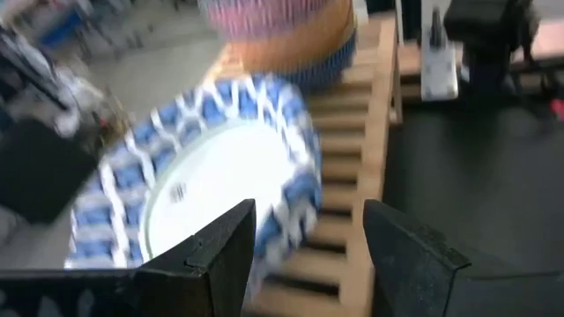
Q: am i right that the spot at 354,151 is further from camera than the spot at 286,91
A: Yep
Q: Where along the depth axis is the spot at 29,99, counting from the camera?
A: 324.6 cm
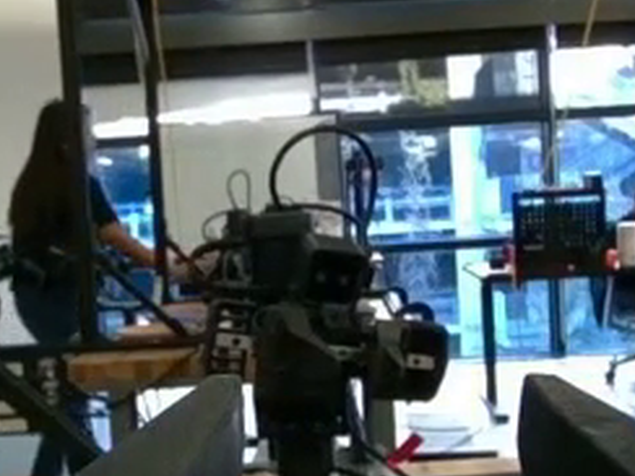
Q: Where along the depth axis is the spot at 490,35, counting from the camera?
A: 463.1 cm
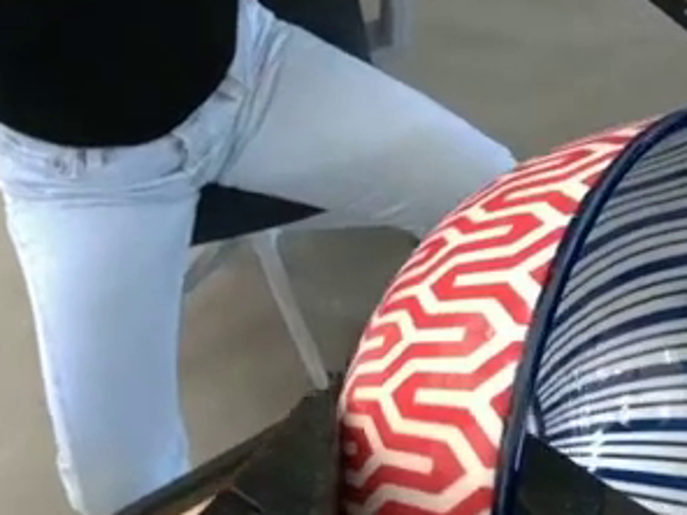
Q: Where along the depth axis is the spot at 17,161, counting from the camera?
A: 80.5 cm
